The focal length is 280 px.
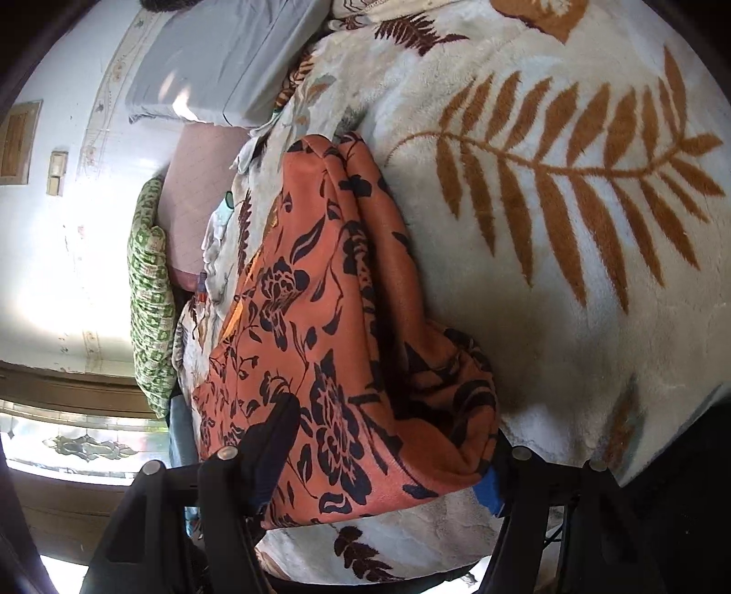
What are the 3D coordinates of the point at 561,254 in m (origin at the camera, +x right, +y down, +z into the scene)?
(0.072, -0.025, 0.086)

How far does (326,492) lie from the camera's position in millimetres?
132

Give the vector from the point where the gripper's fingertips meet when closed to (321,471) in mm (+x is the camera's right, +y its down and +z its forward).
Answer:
(-28, 46, 8)

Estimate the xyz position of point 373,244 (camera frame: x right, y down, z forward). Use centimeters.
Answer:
(0.1, -3.7, 13.2)

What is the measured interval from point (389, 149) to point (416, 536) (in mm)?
233

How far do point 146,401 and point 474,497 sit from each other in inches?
62.78

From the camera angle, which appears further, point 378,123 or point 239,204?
point 239,204

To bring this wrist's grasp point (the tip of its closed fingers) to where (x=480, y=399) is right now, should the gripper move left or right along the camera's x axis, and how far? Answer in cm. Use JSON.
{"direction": "right", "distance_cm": 3.8}

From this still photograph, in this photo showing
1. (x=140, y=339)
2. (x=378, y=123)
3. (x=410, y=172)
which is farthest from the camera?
(x=140, y=339)

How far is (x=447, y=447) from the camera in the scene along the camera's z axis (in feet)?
0.269

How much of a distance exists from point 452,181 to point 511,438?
0.394 feet

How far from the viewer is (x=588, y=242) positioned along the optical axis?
0.077m

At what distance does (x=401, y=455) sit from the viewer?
8.2 cm

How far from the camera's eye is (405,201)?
0.457ft

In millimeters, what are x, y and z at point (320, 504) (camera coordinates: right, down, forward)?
(-30, 108, 139)

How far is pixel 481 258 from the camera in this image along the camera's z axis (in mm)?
112

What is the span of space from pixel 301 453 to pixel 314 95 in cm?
40.8

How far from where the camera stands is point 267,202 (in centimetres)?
35.5

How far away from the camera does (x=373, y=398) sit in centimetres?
9.9

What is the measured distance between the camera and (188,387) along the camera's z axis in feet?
2.298

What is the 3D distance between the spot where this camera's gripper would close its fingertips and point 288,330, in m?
0.083

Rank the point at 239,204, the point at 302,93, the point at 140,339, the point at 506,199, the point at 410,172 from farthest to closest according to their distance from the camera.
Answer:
the point at 140,339
the point at 239,204
the point at 302,93
the point at 410,172
the point at 506,199

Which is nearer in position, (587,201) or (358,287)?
(587,201)

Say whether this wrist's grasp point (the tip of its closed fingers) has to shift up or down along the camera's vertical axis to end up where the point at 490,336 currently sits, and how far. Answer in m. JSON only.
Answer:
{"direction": "up", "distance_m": 0.030}

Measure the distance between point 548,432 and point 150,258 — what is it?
0.795 m

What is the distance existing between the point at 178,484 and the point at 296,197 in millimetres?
185

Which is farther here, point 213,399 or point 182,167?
point 182,167
